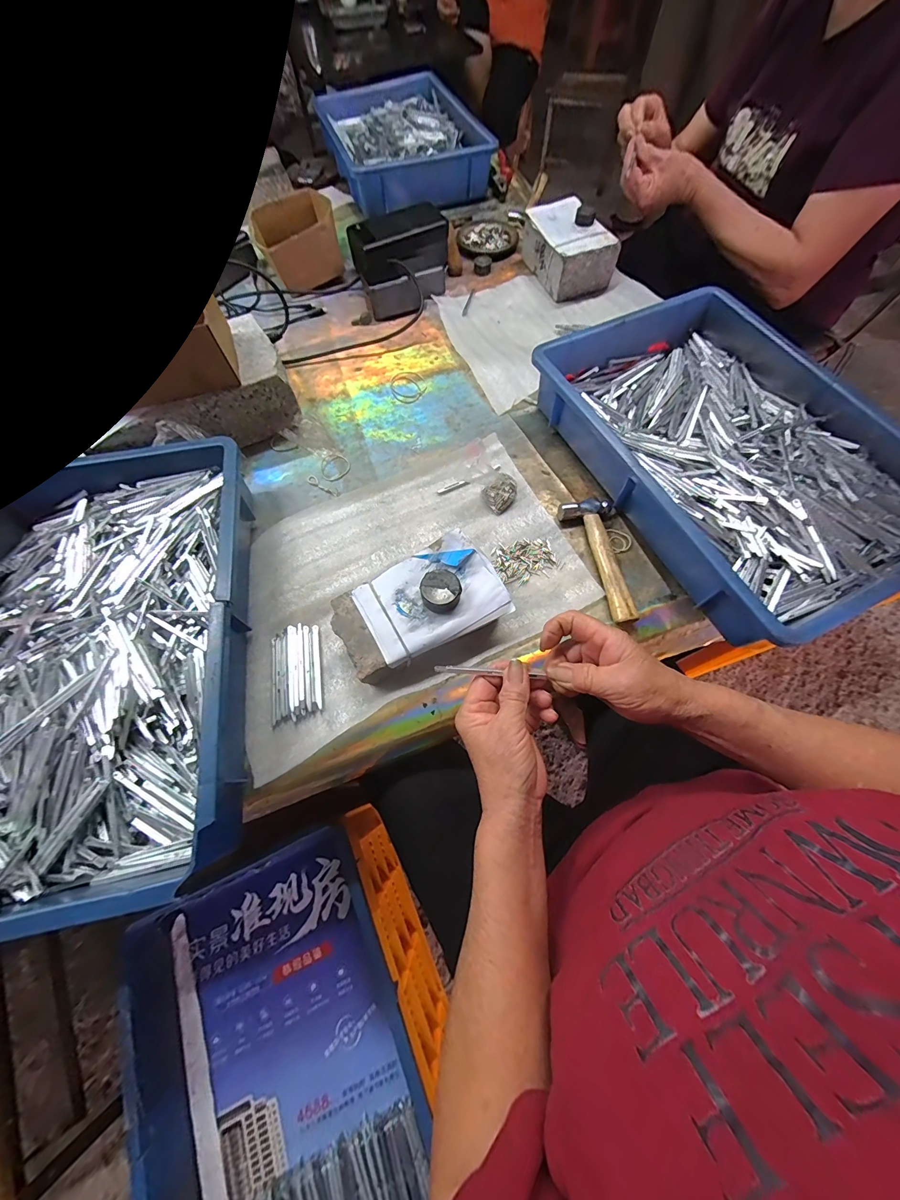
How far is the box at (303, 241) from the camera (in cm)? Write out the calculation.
Opposite edges: (284, 195), (317, 289)
True size ~ 17.3 cm
Apparent size = sqrt((317 - 284)**2 + (289 - 195)**2) = 100 px
Focal length ~ 380 px
Distance from the camera = focal length * true size / apparent size = 380 * 17.3 / 100 = 65.7 cm
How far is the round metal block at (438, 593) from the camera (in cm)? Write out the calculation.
Opposite edges: (440, 566), (440, 614)
True size ~ 4.8 cm
Apparent size = 614 - 566 = 48 px
Distance from the camera = focal length * true size / apparent size = 380 * 4.8 / 48 = 38.0 cm
